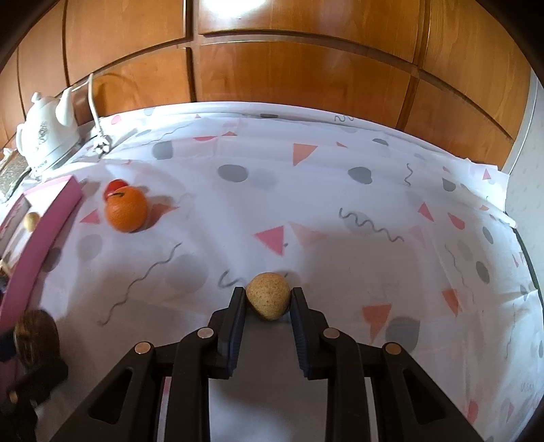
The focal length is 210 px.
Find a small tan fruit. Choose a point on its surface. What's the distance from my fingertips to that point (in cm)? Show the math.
Where the fingertips would meet: pixel (268, 294), depth ≈ 12.9 cm
Small tan fruit: pixel (269, 295), depth ≈ 11.0 cm
Ahead = object depth − fingertip depth = 11.0 − 12.9 = -1.9 cm
Right of the fingertips ≈ 0.0 cm
Down from the fingertips ≈ -0.5 cm
Total distance = √(ahead² + right² + down²) = √((-1.9)² + 0.0² + (-0.5)²) = 2.0 cm
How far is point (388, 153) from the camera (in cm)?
25.9
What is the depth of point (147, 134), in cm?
28.2
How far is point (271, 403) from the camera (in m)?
0.086
